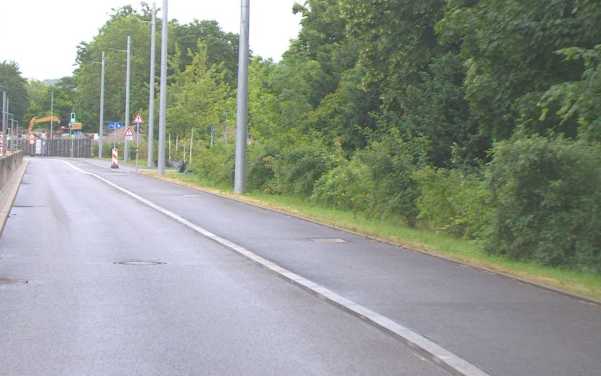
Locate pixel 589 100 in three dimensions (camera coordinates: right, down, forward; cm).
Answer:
(429, -128, 2554)

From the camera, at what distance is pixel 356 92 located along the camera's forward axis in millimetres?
59334

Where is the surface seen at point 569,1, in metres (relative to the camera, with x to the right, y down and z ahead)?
(4.43, -3.06, 28.35)

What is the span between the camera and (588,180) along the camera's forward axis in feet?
74.6

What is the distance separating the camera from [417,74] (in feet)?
163

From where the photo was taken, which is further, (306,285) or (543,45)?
(543,45)

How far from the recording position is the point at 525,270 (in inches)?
844

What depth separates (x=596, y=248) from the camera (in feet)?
73.7

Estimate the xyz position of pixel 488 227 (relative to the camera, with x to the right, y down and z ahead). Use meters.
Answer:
(3.14, 0.65, 28.67)

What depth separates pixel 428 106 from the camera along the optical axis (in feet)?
151

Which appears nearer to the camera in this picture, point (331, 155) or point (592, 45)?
point (592, 45)

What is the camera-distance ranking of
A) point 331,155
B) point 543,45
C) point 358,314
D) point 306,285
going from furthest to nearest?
point 331,155 > point 543,45 > point 306,285 > point 358,314

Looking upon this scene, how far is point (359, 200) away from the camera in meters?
42.1

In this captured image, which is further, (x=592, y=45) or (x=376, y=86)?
(x=376, y=86)

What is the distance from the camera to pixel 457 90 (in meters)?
44.4

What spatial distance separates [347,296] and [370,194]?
21979 millimetres

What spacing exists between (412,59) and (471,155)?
8.38m

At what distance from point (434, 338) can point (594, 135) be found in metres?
12.8

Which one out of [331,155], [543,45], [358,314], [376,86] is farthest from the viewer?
[376,86]

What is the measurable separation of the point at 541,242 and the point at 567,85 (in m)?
7.16

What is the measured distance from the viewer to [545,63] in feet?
93.6

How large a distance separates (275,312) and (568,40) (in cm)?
1223

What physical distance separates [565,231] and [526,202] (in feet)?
2.36
